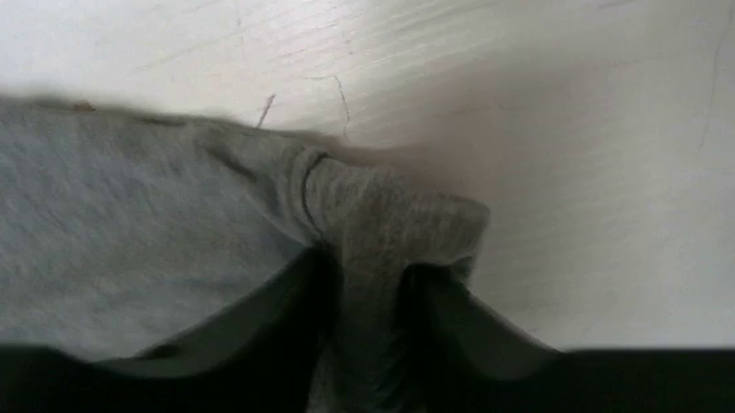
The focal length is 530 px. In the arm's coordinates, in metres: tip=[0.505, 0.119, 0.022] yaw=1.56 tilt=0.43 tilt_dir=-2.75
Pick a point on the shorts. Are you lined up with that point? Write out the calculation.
Shorts: at (390, 222)
Going straight down, the gripper lands at: (368, 254)
Error right in the image ≈ 0.009 m
Error up in the image ≈ 0.022 m
Image right, in the arm's axes = (cos(yaw), sin(yaw)) = (cos(1.56), sin(1.56)) = (0.011, 1.000)
Image up, in the arm's axes = (-sin(yaw), cos(yaw)) = (-1.000, 0.011)
Move = error right · image right + error up · image up = 0.009 · (0.011, 1.000) + 0.022 · (-1.000, 0.011) = (-0.022, 0.009) m
Target = tip + move = (0.505, 0.119) + (-0.022, 0.009) = (0.483, 0.128) m
Distance to move = √((-0.022)² + 0.009²) = 0.024 m
Lined up (within 0.02 m)? 0.024 ≥ 0.02, so no
